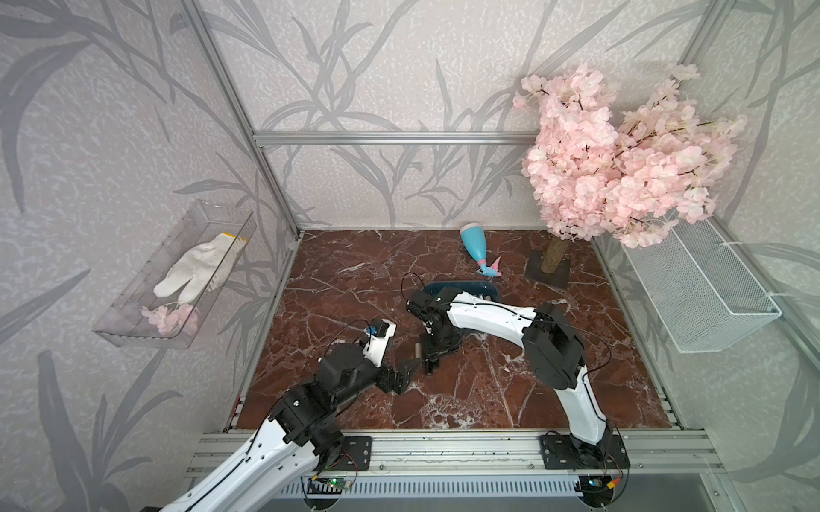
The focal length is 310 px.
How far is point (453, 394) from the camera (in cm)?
84.2
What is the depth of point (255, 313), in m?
1.015
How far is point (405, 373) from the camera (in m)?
0.641
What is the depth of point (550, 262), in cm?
104.8
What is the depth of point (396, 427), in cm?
79.2
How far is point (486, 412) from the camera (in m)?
0.814
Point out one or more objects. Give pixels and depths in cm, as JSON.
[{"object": "aluminium front rail", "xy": [472, 454], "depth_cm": 76.2}]
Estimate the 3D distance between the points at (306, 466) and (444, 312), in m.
0.402
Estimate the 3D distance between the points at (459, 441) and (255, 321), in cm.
72.1
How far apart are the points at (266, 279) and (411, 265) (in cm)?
50.0
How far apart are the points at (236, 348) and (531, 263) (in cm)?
98.3
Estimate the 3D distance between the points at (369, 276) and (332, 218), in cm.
31.3
